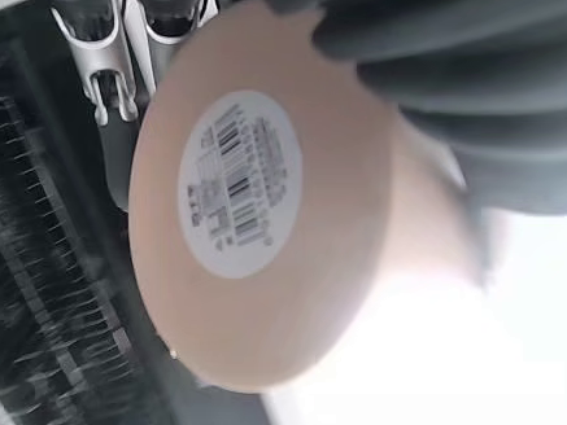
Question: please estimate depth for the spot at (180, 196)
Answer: Approx. 9.7 centimeters

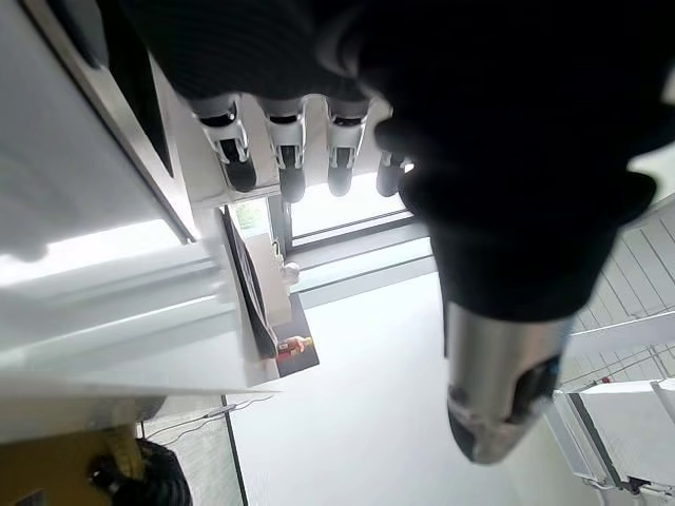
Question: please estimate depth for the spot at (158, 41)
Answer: Approx. 7.1 centimeters

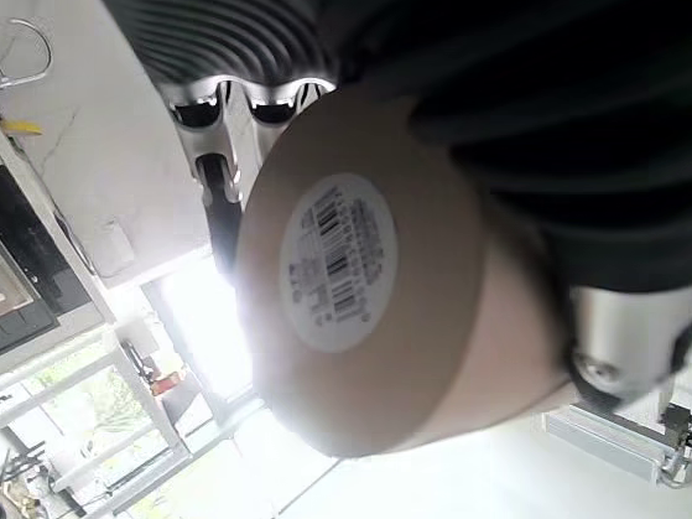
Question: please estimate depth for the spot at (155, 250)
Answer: Approx. 207.3 centimeters

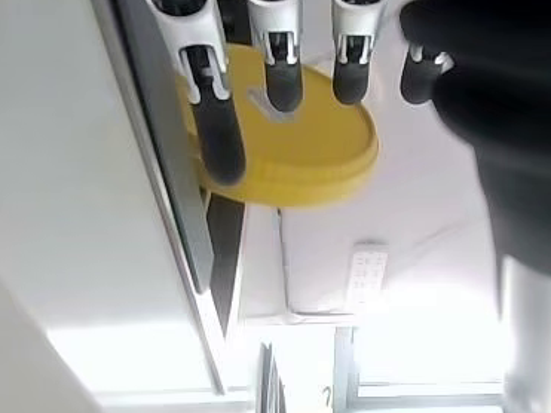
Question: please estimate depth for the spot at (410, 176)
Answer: Approx. 80.2 centimeters

